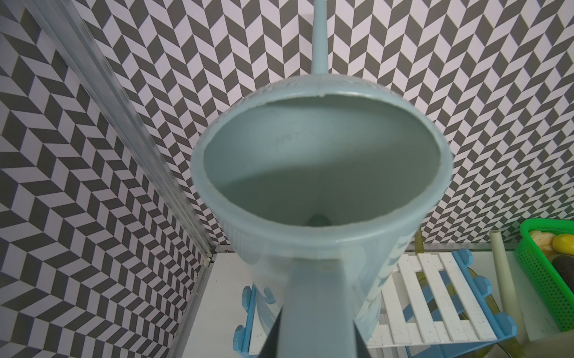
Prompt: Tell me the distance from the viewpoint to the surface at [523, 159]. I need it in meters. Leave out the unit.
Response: 0.421

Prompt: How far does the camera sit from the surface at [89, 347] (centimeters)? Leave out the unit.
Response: 30.8

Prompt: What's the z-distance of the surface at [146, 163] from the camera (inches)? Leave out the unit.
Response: 15.4

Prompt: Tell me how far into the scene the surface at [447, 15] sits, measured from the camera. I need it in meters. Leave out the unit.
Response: 0.272

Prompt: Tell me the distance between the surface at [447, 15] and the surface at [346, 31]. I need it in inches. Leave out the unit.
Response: 5.3

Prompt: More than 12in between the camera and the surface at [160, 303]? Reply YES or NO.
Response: YES

